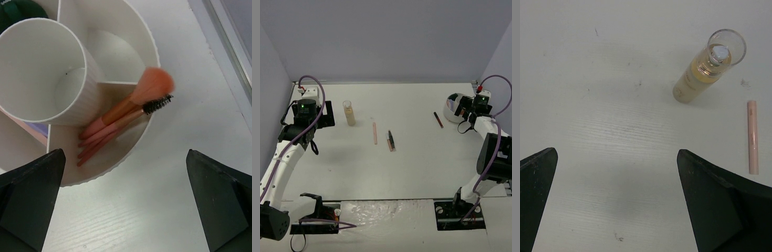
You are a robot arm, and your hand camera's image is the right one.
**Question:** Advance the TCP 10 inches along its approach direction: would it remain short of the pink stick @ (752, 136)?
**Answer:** Nope.

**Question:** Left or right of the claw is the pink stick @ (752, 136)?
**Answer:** For the pink stick @ (752, 136), it's right.

